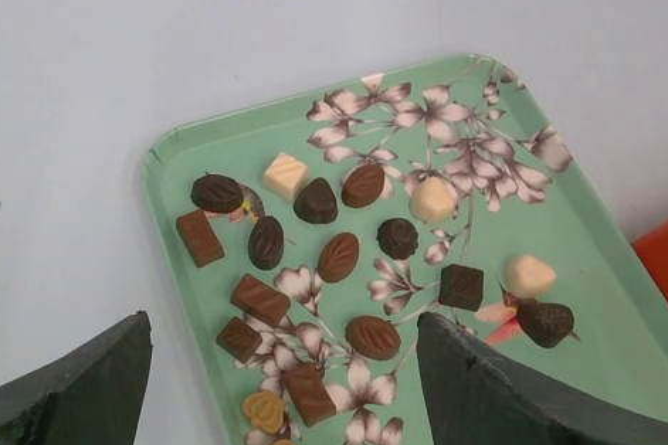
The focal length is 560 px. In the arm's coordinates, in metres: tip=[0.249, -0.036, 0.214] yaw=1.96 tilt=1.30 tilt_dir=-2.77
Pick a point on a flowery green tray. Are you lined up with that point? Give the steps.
Flowery green tray: at (457, 118)
Spot straight below the gripper: (263, 425)
Offset right in the picture ≈ 0.149 m
Offset up in the picture ≈ 0.236 m
Picture right, in the arm's axes = (cos(yaw), sin(yaw)) = (cos(1.96), sin(1.96)) = (-0.379, 0.925)
Picture up, in the arm's axes = (-sin(yaw), cos(yaw)) = (-0.925, -0.379)
Move = offset right × picture right + offset up × picture up = 0.149 × (-0.379, 0.925) + 0.236 × (-0.925, -0.379) = (-0.275, 0.048) m
Target = tip + move = (0.249, -0.036) + (-0.275, 0.048) = (-0.026, 0.012) m
Length of the move = √((-0.275)² + 0.048²) = 0.279 m
Lined up (within 0.02 m)? 0.279 ≥ 0.02, so no
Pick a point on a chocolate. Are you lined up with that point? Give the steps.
Chocolate: at (195, 228)
Spot straight below the gripper: (263, 425)
Offset right in the picture ≈ -0.047 m
Offset up in the picture ≈ 0.124 m
Picture right, in the arm's axes = (cos(yaw), sin(yaw)) = (cos(1.96), sin(1.96)) = (-0.379, 0.925)
Picture up, in the arm's axes = (-sin(yaw), cos(yaw)) = (-0.925, -0.379)
Move = offset right × picture right + offset up × picture up = -0.047 × (-0.379, 0.925) + 0.124 × (-0.925, -0.379) = (-0.097, -0.090) m
Target = tip + move = (0.249, -0.036) + (-0.097, -0.090) = (0.152, -0.126) m
Length of the move = √((-0.097)² + (-0.090)²) = 0.132 m
Lined up (within 0.02 m)? 0.132 ≥ 0.02, so no
